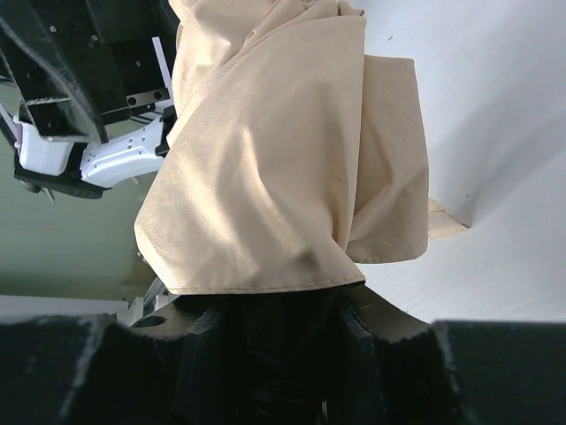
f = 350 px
Q1. Which is nearer in depth, pixel (299, 161) or pixel (443, 43)?
A1. Pixel (299, 161).

Q2. Pixel (372, 142) and pixel (19, 279): which is further from the camera?
A2. Pixel (19, 279).

Q3. Depth estimate for pixel (373, 245), please.
A3. 5.3 inches.

Q4. Seen from the camera, which is farther off, pixel (453, 291) or pixel (206, 297)?
A4. Pixel (453, 291).

Q5. Could you work out the distance between pixel (443, 43) and pixel (19, 279)?
A5. 108.2 inches.

